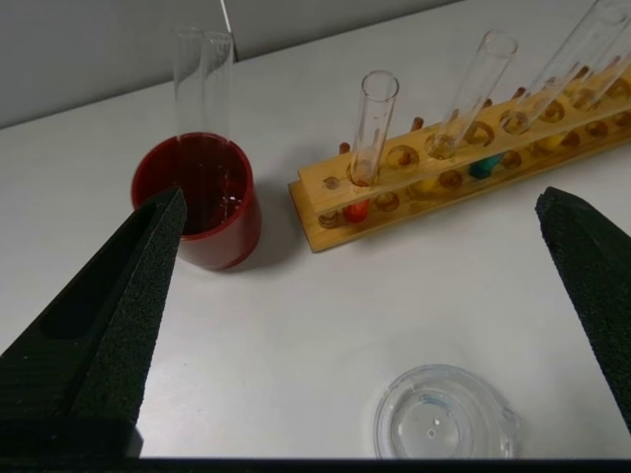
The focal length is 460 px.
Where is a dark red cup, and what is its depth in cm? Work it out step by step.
Location: (196, 162)
Edge pixels: (157, 145), (253, 250)
Size in pixels = sqrt((253 - 157)^2 + (250 - 145)^2) = 142 px
True size ≈ 10.8 cm
Depth = focal length * true size / size in pixels = 460 * 10.8 / 142 = 35.0 cm
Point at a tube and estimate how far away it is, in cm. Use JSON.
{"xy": [496, 49], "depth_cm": 23.0}
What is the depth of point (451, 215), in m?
0.394
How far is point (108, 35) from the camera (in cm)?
38.8
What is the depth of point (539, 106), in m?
0.314
